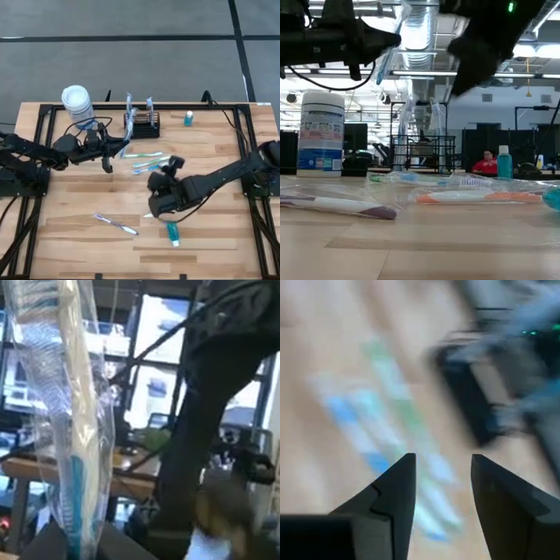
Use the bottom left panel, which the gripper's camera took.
> please estimate depth for the spot at x=76, y=528
Roughly is fine.
9 centimeters.
> How far is the wrapped toothbrush at pixel x=57, y=413 from where the picture was taken? Roughly is fine.
10 centimeters.
> The spot at x=77, y=337 is how far from the camera? Roughly is fine.
10 centimeters.
